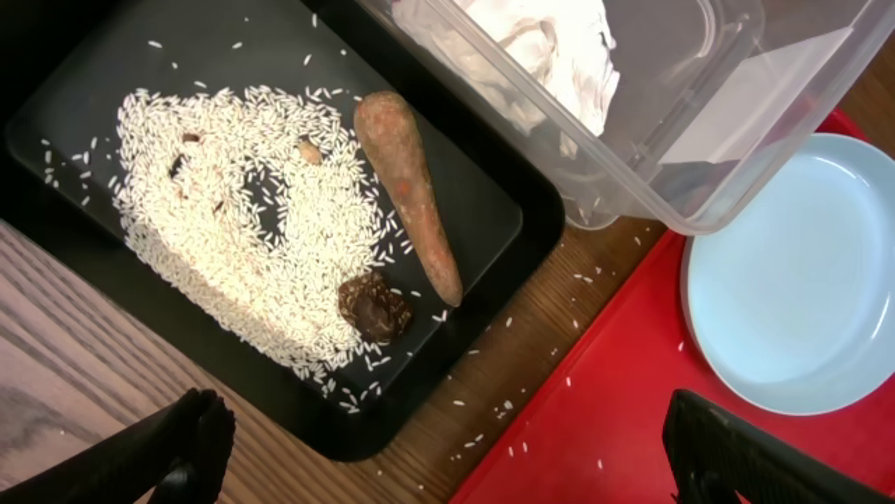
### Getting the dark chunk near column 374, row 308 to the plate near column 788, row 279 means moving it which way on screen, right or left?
right

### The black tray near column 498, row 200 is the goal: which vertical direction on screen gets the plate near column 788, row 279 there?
up

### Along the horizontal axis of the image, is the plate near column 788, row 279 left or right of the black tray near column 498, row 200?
right

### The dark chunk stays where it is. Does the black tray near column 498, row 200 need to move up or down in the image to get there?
down

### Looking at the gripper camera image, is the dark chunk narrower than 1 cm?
no

